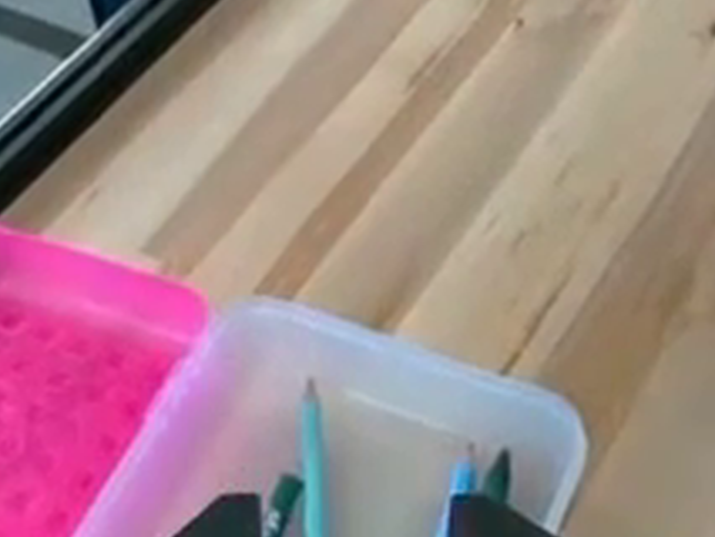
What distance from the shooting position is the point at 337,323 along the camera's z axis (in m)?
0.39

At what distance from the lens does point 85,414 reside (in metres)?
0.40

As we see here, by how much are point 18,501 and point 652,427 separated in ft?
0.74

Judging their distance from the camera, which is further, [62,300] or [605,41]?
[605,41]

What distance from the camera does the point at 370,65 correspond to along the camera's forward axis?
0.53 m

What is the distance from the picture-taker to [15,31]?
2.13 m

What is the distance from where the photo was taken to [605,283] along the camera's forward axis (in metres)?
0.43

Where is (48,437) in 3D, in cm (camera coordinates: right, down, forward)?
(-11.6, 6.3, 39.5)

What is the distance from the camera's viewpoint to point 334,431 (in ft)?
1.29

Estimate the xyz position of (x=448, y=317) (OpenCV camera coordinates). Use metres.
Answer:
(0.034, 0.019, 0.426)

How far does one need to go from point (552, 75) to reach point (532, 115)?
2.9 centimetres

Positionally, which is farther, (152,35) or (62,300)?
(152,35)

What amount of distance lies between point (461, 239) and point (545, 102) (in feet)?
0.30

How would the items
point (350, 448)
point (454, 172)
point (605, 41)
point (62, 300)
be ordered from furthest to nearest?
point (605, 41) → point (454, 172) → point (62, 300) → point (350, 448)

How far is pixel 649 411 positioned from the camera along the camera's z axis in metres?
0.39

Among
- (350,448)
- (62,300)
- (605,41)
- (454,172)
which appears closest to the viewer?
(350,448)

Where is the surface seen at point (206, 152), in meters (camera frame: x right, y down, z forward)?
(-0.069, -0.052, 0.498)

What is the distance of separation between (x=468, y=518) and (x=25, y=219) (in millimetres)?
411

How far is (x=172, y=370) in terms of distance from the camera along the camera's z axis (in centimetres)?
41.3

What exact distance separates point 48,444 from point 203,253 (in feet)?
0.35

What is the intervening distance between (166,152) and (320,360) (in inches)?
5.94

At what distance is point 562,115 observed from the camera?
50.1 cm

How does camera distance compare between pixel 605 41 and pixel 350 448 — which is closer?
pixel 350 448
